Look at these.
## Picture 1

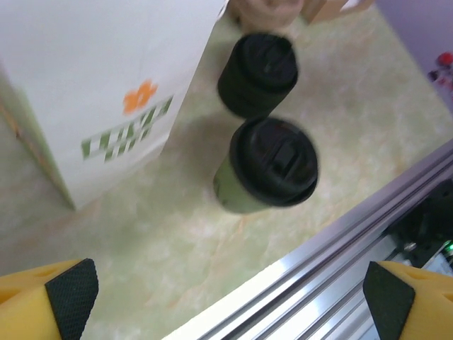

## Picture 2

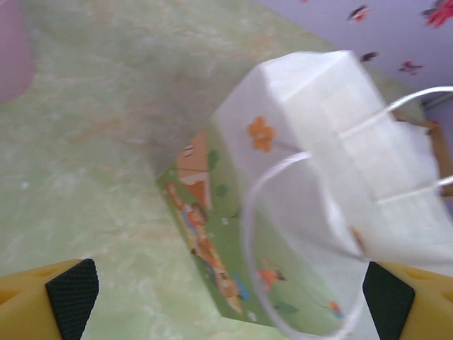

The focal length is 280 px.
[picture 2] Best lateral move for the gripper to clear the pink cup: right.
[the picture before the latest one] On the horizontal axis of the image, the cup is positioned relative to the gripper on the right.
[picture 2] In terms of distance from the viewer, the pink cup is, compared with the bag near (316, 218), farther.
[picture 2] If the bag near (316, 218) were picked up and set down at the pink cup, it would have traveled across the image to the left.
